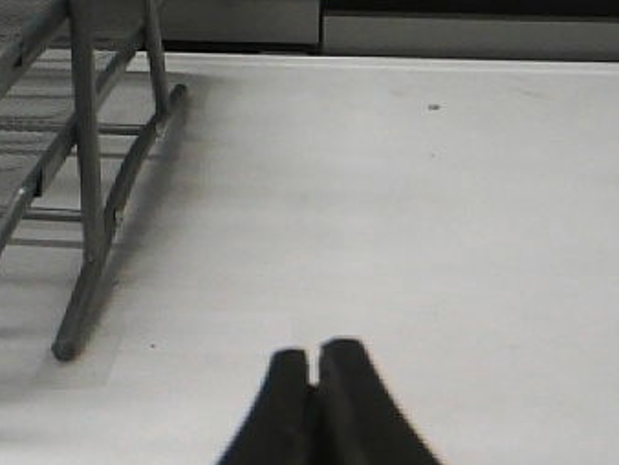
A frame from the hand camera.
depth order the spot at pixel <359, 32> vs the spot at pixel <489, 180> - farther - the spot at pixel <359, 32>
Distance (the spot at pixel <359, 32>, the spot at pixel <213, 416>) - 15.4 inches
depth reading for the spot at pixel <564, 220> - 19.4 inches
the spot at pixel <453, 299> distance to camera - 17.0 inches
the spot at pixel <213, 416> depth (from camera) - 14.5 inches
